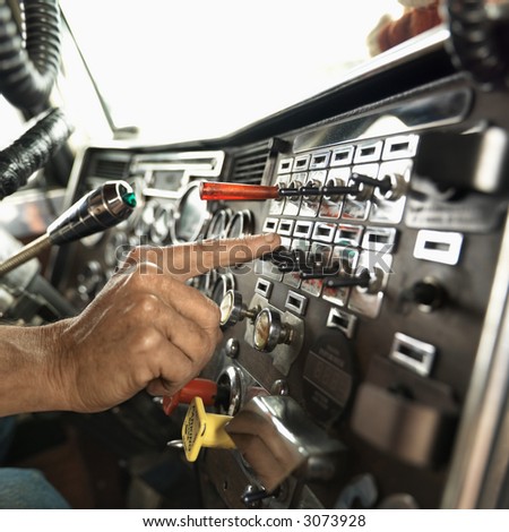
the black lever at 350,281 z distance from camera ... 0.317 m
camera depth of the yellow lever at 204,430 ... 0.357 m
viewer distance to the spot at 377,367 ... 0.300 m
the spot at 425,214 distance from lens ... 0.297 m
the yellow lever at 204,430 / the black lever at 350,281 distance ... 0.131 m
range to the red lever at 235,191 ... 0.400 m
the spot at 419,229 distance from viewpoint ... 0.300 m
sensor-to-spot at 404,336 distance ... 0.294 m
